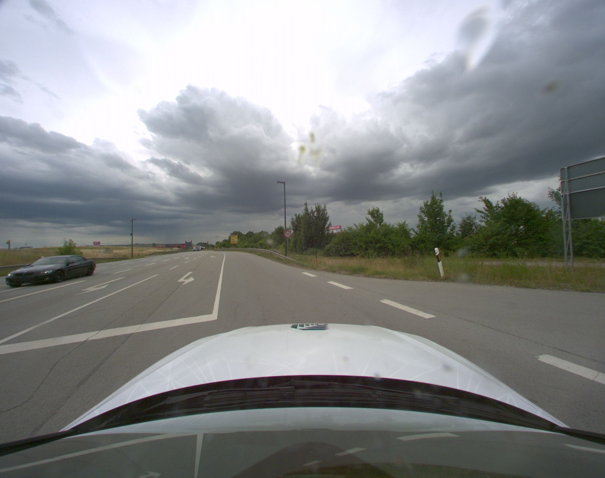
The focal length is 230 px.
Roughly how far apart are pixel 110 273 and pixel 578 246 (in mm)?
28738

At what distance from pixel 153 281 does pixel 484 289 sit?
1268 cm

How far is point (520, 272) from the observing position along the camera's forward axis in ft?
24.4

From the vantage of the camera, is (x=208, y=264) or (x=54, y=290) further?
(x=208, y=264)

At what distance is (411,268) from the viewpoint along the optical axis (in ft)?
33.7

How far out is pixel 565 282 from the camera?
6396 millimetres

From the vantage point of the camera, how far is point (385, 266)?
11.1 m

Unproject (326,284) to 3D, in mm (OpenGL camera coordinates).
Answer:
(677, -1607, -7899)

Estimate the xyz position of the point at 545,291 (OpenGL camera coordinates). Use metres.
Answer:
(5.85, -1.31, -5.54)

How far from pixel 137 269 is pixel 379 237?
18980 mm

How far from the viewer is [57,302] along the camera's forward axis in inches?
271

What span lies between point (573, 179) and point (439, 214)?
30.9ft

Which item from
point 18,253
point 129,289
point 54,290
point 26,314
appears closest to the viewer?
point 26,314

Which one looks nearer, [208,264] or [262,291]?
[262,291]

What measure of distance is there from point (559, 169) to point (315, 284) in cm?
1053

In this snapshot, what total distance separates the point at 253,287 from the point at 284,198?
13645 millimetres

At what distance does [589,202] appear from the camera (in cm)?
803

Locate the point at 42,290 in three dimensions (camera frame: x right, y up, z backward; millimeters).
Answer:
(-10972, -2160, -9414)

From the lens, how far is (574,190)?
841cm

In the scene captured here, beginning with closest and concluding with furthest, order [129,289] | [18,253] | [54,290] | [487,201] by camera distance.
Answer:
1. [129,289]
2. [54,290]
3. [487,201]
4. [18,253]

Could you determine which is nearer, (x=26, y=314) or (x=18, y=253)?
(x=26, y=314)

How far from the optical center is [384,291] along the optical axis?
20.8ft

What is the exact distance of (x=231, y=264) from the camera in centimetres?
1767
